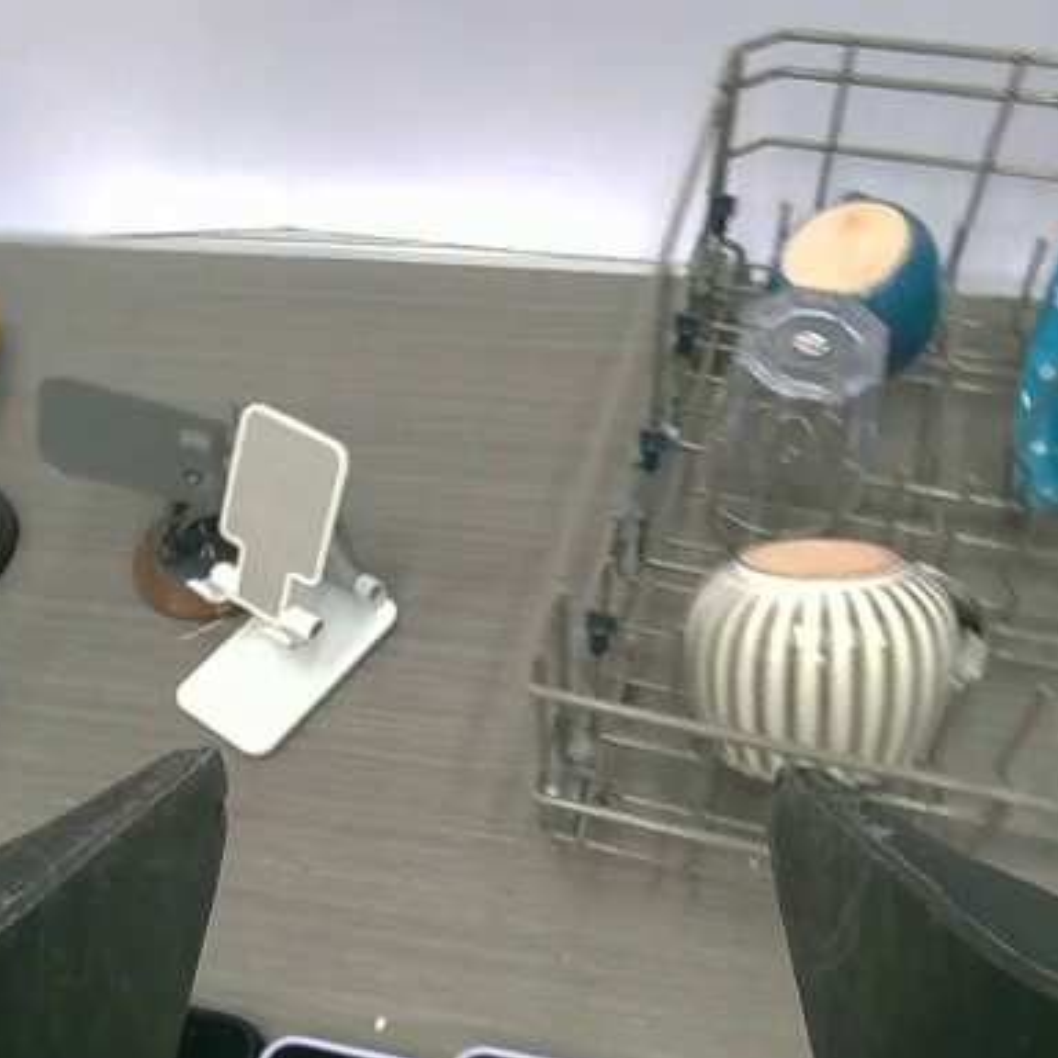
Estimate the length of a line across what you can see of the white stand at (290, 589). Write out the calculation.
Actual size ≈ 9.5 cm
Opposite edges: (216, 567), (395, 621)
Apparent size = sqrt((395 - 216)^2 + (621 - 567)^2) = 187 px
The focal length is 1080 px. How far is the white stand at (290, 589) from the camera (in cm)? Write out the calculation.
Depth = focal length * actual size / apparent size = 1080 * 9.5 / 187 = 54.9 cm
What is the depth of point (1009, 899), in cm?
9.2
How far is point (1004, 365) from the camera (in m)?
0.63
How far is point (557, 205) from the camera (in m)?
0.73
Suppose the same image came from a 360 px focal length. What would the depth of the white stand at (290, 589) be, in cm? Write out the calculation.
Depth = focal length * actual size / apparent size = 360 * 9.5 / 187 = 18.3 cm
